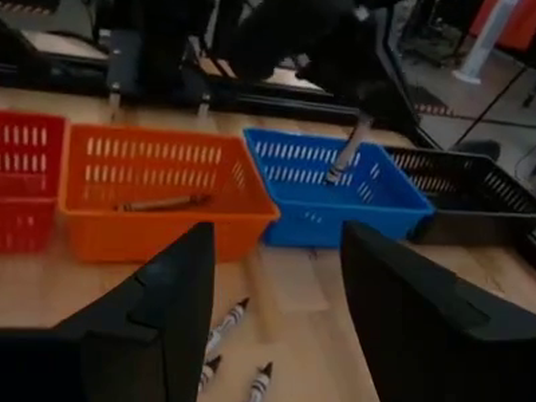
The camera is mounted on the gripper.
How big is the gap between the gripper tips and the grey crayon located at [264, 373]? No need to be exact. Say it as you would aloud.

Eight inches

What's the along-axis gap between the gripper tips and the blue basket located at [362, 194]? No need to be exact. Say it as you would aloud.

Thirteen inches

